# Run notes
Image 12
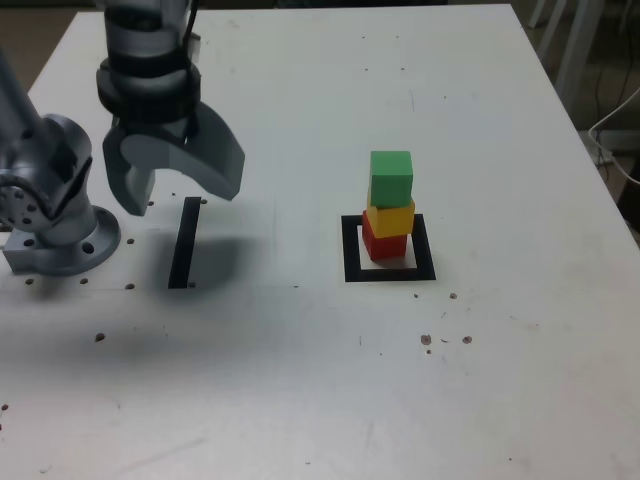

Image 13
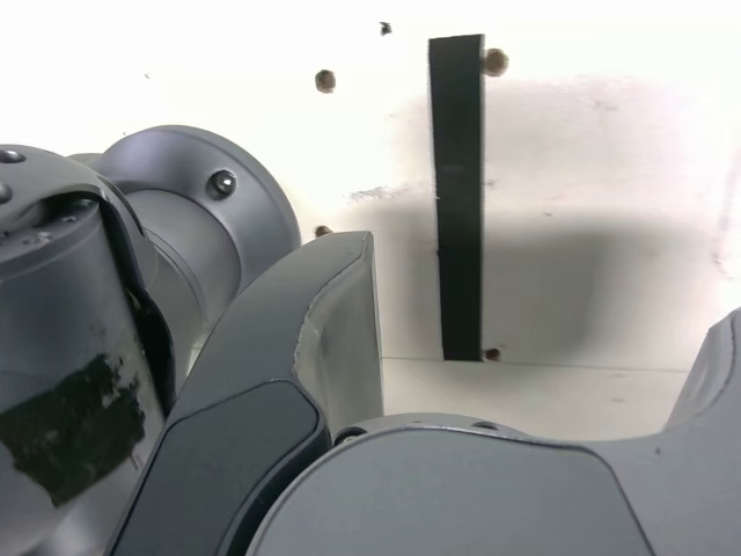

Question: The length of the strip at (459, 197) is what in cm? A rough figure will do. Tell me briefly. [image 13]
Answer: 15 centimeters or so.

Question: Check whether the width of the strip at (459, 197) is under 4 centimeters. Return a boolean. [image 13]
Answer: true

